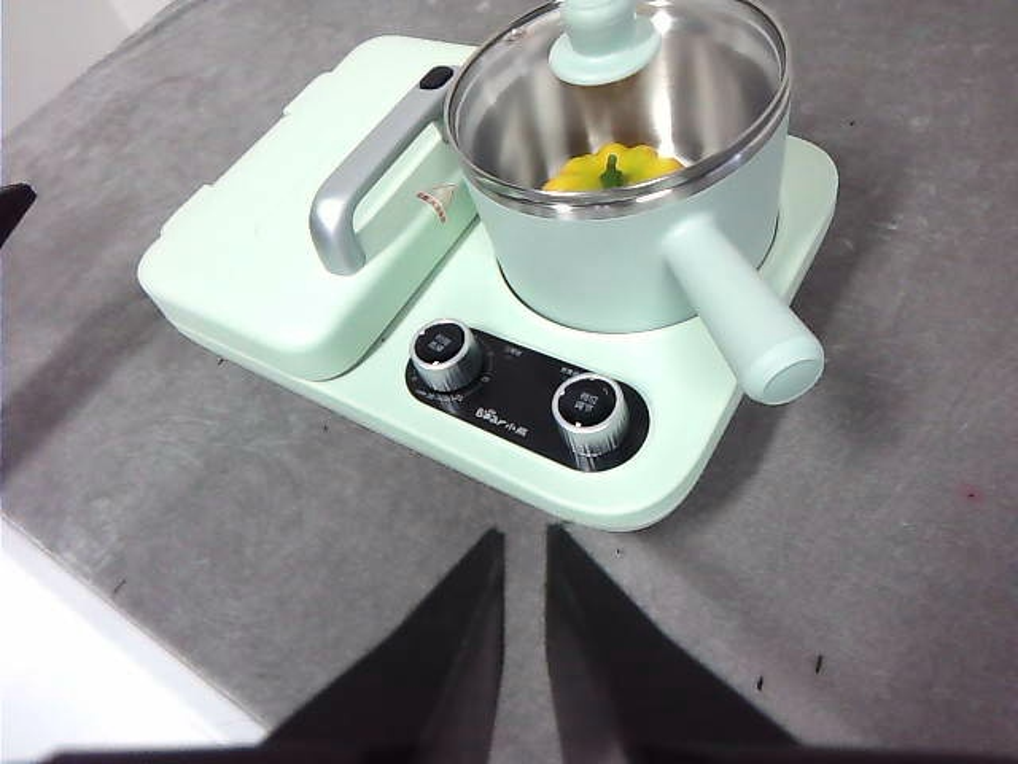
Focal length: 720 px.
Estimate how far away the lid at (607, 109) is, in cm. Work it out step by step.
Actual size ≈ 15.3 cm
Edge pixels: (446, 112), (787, 106)
Size in pixels = √((787 − 446)² + (112 − 106)²) = 341 px
Depth = focal length × actual size / size in pixels = 720 × 15.3 / 341 = 32.3 cm
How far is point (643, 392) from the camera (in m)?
0.337
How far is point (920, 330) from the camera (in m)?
0.383
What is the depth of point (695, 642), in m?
0.322
